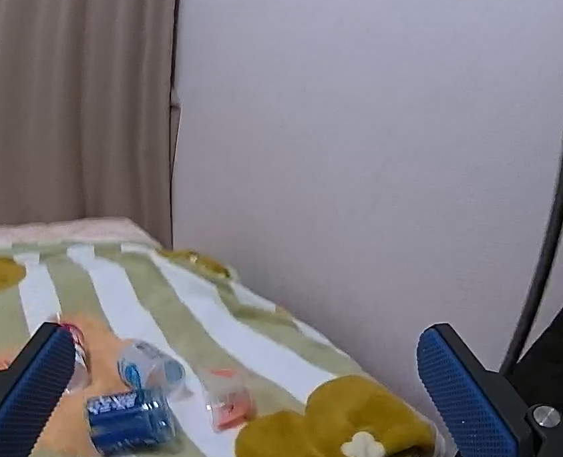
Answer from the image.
Which one is closer up, the spot at pixel (x=228, y=61) or the spot at pixel (x=473, y=265)?
=> The spot at pixel (x=473, y=265)
Tell me the distance between the camera and the spot at pixel (x=449, y=73).
=> 569 mm
Okay, the spot at pixel (x=188, y=289) versus the spot at pixel (x=27, y=8): which one's closer to the camera?
=> The spot at pixel (x=188, y=289)
Judging from the image, how far is the spot at pixel (x=473, y=265) from the spot at pixel (x=115, y=139)?
=> 1075 mm
The spot at pixel (x=151, y=55) from the spot at pixel (x=188, y=289), distance?
=> 851 mm
distance from the spot at pixel (x=27, y=8) to the spot at pixel (x=449, y=73)?
=> 1137 mm
